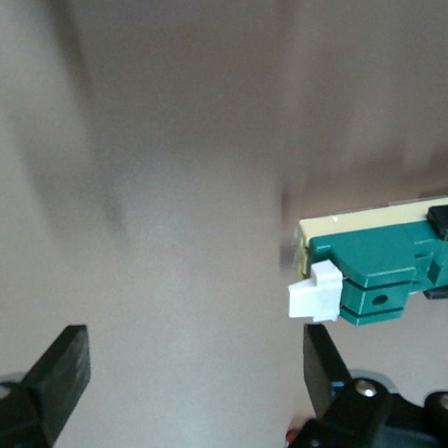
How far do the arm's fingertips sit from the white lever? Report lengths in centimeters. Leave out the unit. 7.7
